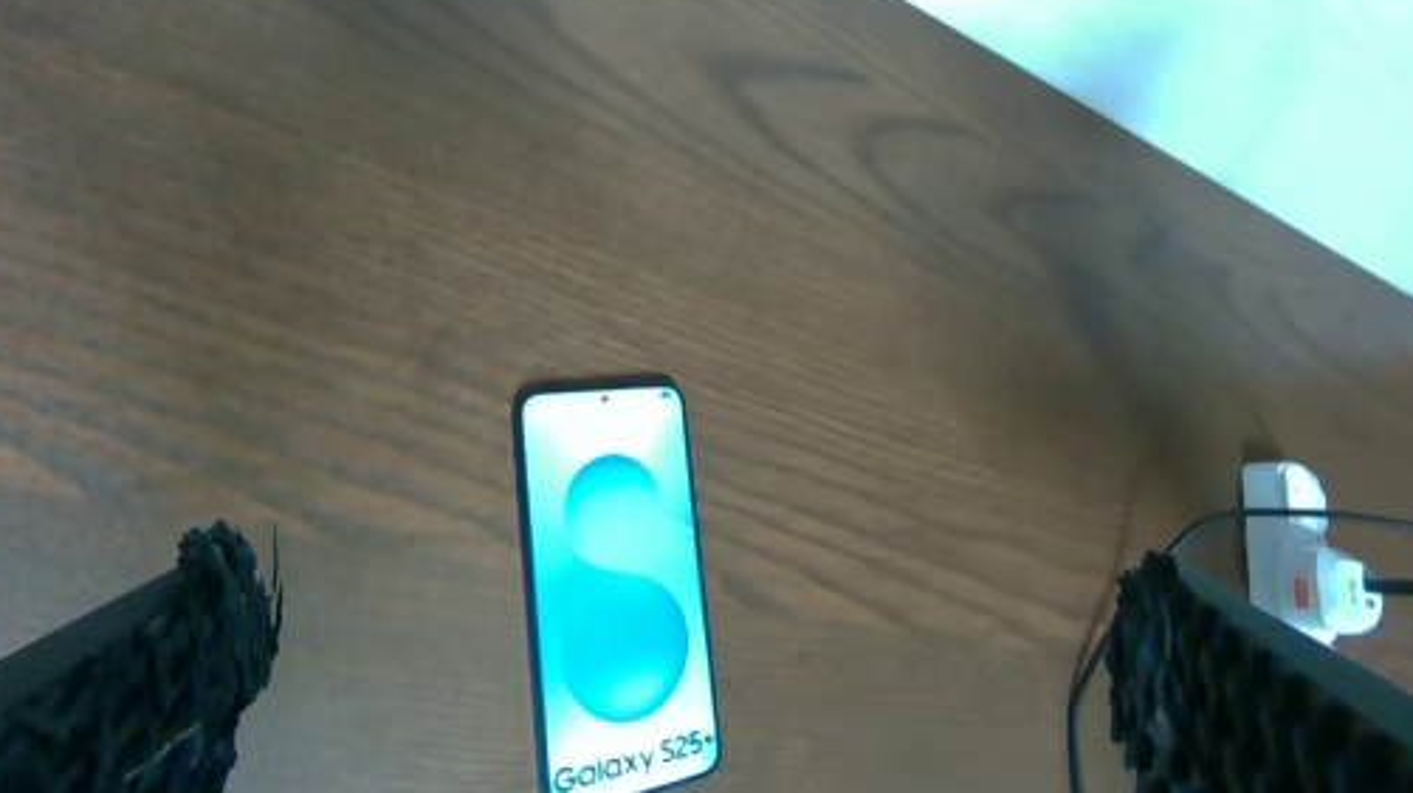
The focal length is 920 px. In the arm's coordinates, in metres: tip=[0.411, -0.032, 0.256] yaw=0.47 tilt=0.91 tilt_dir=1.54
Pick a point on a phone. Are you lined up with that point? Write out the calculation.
Phone: pixel (613, 565)
Going straight down, the gripper lands at: (277, 581)
Gap right in the image ≈ 0.123 m
Gap up in the image ≈ 0.007 m
Image right, in the arm's axes = (cos(yaw), sin(yaw)) = (cos(0.47), sin(0.47)) = (0.892, 0.453)
Image up, in the arm's axes = (-sin(yaw), cos(yaw)) = (-0.453, 0.892)
Move = gap right × image right + gap up × image up = 0.123 × (0.892, 0.453) + 0.007 × (-0.453, 0.892) = (0.107, 0.062) m
New position = tip + move = (0.411, -0.032) + (0.107, 0.062) = (0.518, 0.030) m
Distance to move = √(0.107² + 0.062²) = 0.124 m
Lined up (within 0.02 m)? 0.124 ≥ 0.02, so no
